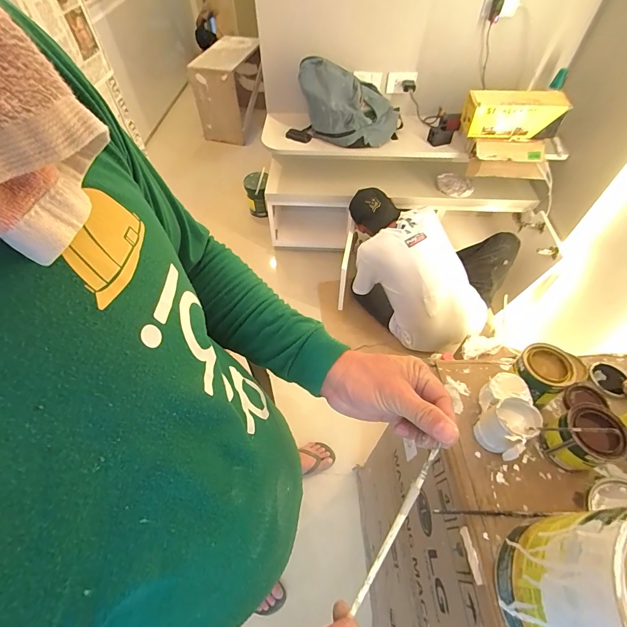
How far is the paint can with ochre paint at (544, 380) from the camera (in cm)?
50.9
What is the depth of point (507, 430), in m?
0.44
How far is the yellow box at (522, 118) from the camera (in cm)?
125.1
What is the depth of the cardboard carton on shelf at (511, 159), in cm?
130.4
